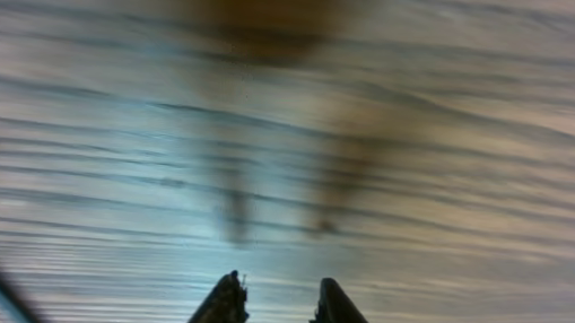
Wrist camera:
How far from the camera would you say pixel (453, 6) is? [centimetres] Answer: 6.7 centimetres
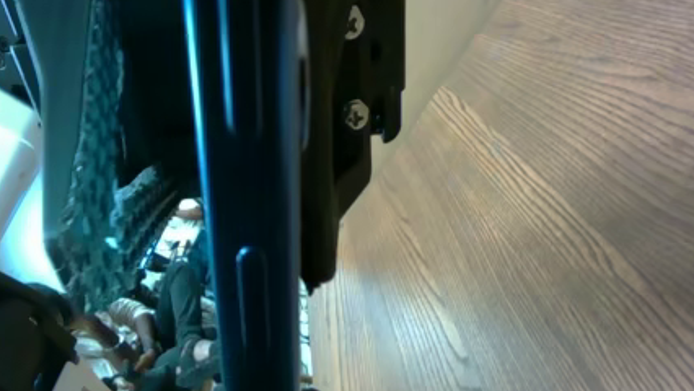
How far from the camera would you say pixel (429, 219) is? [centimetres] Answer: 69.7 centimetres
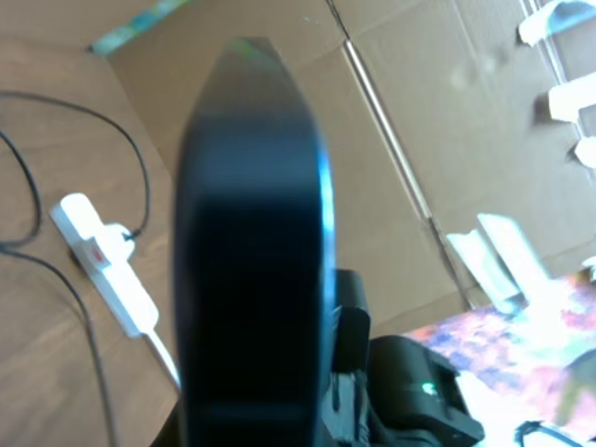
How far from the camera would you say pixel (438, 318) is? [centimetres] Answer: 98.8 centimetres
